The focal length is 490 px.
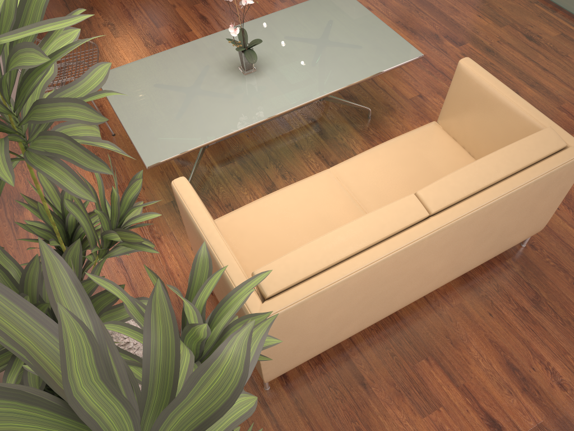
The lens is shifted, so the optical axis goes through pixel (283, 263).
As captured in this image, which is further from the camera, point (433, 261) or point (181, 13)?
point (181, 13)

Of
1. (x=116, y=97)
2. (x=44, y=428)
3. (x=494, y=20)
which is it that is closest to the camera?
(x=44, y=428)

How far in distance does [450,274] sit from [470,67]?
1.12 meters

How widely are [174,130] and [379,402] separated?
6.10 ft

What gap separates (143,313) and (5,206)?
8.47 feet

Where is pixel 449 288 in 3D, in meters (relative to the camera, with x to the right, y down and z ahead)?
(0.95, 0.14, 2.83)

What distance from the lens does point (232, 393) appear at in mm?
608

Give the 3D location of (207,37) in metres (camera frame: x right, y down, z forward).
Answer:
(-0.50, -1.51, 3.31)

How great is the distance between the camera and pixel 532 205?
7.93 feet

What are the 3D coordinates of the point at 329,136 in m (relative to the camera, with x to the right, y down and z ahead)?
(0.33, -0.91, 3.55)

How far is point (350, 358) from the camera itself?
2.62m

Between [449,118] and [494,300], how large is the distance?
1085 mm

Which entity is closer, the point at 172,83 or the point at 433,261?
the point at 433,261

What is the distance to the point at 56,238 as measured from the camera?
1848 mm

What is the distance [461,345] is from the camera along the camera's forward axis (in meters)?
2.64

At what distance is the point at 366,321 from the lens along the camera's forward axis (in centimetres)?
245

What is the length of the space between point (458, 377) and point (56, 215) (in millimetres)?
2029

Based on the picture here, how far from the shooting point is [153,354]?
0.81 m

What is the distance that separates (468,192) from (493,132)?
714mm

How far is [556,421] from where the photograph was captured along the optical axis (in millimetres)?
2406

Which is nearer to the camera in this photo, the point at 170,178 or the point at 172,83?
the point at 172,83

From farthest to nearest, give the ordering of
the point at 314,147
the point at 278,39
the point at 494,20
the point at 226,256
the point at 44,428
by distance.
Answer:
the point at 494,20 → the point at 314,147 → the point at 278,39 → the point at 226,256 → the point at 44,428

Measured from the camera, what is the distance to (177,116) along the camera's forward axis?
2.89 metres
